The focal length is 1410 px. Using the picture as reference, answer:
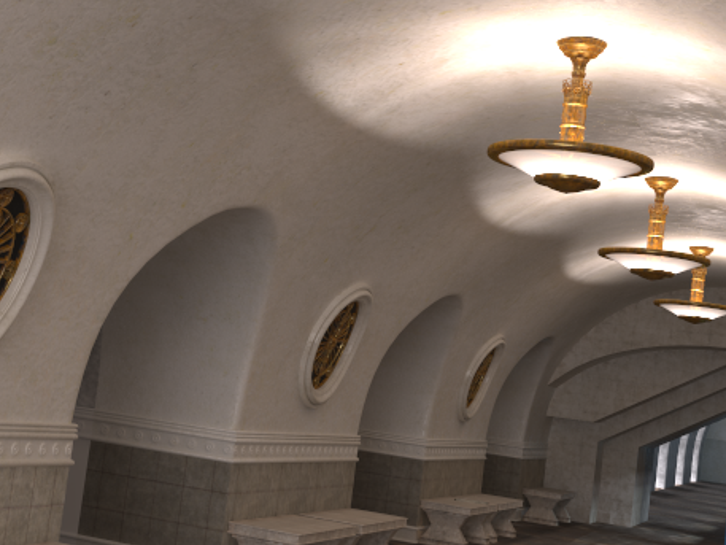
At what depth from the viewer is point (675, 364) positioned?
2358cm

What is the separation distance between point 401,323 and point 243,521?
3694 millimetres

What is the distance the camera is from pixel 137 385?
11610 millimetres

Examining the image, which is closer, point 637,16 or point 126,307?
point 637,16

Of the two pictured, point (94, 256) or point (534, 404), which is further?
point (534, 404)

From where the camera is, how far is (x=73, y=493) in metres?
11.7

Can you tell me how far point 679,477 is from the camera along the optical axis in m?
50.5

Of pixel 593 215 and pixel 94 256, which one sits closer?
pixel 94 256

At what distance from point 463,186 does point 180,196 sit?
4.12 m

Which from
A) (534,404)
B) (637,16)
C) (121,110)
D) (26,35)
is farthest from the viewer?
(534,404)

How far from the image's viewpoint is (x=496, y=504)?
59.5 feet

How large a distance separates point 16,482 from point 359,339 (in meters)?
5.62

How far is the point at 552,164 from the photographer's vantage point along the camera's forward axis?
866 centimetres

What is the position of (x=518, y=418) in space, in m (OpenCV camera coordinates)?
(2.42, 2.30, 22.76)

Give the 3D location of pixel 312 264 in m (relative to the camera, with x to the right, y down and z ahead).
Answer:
(-0.42, -0.07, 11.50)

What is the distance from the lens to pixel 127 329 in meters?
11.6

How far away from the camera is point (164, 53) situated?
738cm

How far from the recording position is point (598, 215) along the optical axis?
50.6 feet

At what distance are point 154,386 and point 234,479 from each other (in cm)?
100

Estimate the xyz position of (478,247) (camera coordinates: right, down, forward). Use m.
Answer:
(1.17, -0.26, 14.65)

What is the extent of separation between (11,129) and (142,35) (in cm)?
82

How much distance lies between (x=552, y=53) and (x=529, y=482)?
15087 millimetres

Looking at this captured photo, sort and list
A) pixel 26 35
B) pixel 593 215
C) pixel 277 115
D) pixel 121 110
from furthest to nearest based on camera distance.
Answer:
1. pixel 593 215
2. pixel 277 115
3. pixel 121 110
4. pixel 26 35
